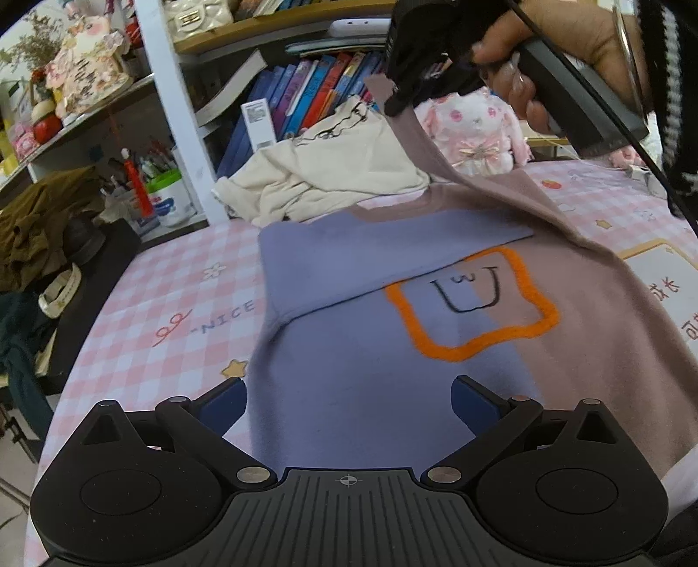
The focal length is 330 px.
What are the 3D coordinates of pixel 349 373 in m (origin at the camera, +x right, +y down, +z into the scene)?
(-0.001, 0.054, 0.241)

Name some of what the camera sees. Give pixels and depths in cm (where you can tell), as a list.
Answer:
- pink checked table (175, 305): 36.4 cm
- mauve sleeve (504, 195)
- crumpled cream garment (332, 175): 47.7 cm
- bookshelf (306, 92): 48.8 cm
- two-tone sweater (358, 371): 24.0 cm

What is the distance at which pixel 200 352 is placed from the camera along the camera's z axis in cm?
29.5

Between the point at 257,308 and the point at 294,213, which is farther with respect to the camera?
the point at 294,213

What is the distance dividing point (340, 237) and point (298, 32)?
0.43 meters

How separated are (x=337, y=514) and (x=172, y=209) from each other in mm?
643

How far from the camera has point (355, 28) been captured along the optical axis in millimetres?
357

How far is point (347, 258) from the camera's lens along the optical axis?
1.107ft

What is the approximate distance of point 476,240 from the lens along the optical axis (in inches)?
12.91

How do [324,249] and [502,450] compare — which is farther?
[324,249]

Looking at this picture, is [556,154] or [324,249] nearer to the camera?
[324,249]

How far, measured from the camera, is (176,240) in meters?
0.52

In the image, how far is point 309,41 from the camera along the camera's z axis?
41.0 centimetres

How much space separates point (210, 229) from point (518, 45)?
0.52m

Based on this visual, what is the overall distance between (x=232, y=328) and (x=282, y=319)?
0.06 meters

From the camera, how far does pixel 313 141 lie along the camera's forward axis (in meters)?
0.49

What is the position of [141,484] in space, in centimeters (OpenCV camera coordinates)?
(-4.3, 3.8, 4.9)

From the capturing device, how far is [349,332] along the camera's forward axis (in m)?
0.27
